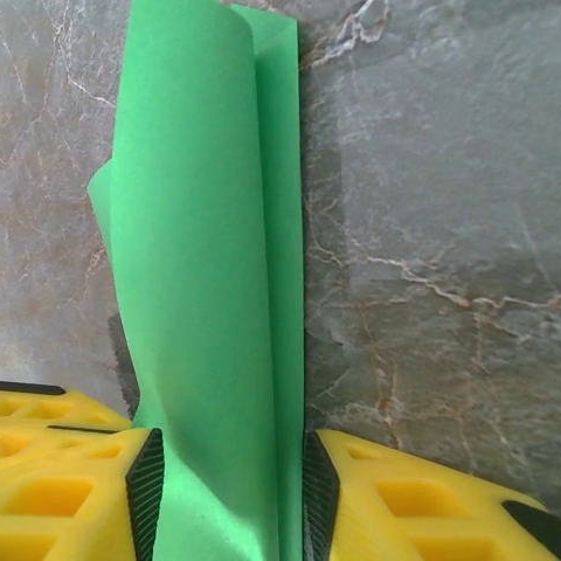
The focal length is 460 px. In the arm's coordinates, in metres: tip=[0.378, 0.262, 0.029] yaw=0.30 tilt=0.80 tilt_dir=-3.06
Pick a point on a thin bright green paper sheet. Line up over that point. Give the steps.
Thin bright green paper sheet: at (196, 198)
Going straight down, the gripper lands at: (235, 448)
Error right in the image: about 0.000 m
Error up in the image: about 0.051 m
Image right, in the arm's axes = (cos(yaw), sin(yaw)) = (cos(0.30), sin(0.30)) = (0.955, 0.296)
Image up, in the arm's axes = (-sin(yaw), cos(yaw)) = (-0.296, 0.955)
Move = error right * image right + error up * image up = 0.000 * (0.955, 0.296) + 0.051 * (-0.296, 0.955) = (-0.015, 0.049) m
New position = tip + move = (0.378, 0.262) + (-0.015, 0.049) = (0.363, 0.311) m
Length of the move = sqrt((-0.015)^2 + 0.049^2) = 0.051 m
Lined up already (within 0.02 m)? 0.051 >= 0.02, so no
